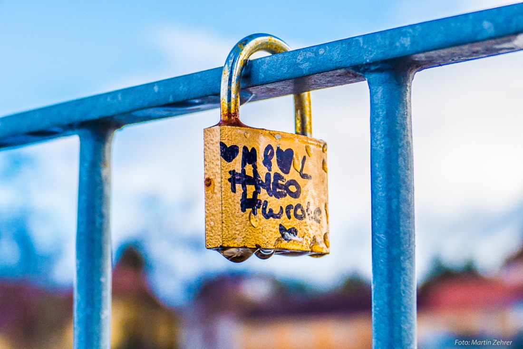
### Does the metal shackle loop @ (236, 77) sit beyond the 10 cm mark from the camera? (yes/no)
yes

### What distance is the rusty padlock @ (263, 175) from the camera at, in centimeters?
32.1 cm

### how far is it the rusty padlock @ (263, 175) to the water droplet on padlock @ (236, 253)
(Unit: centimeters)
2.7 cm

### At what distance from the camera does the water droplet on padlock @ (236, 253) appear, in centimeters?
31.7 cm

